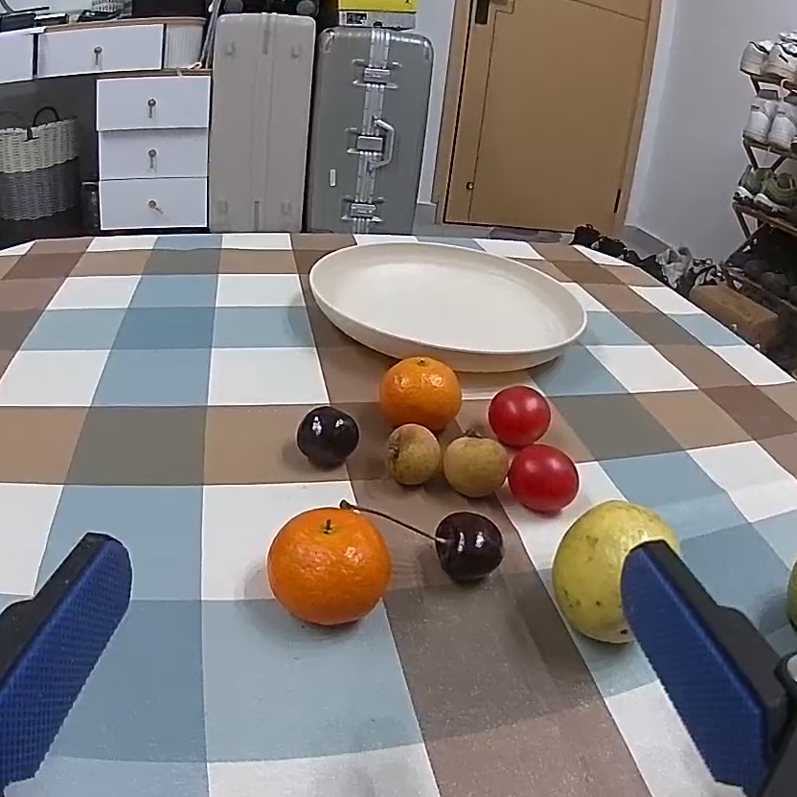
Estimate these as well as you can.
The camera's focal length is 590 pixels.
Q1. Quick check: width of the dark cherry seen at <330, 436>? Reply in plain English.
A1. The dark cherry seen at <330, 436> is roughly 27 mm across.

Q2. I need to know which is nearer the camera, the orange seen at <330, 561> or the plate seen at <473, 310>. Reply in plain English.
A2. Of the orange seen at <330, 561> and the plate seen at <473, 310>, the lower depth value goes to the orange.

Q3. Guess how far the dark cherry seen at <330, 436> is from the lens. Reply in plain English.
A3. Seen from the camera, the dark cherry seen at <330, 436> lies at a depth of 260 mm.

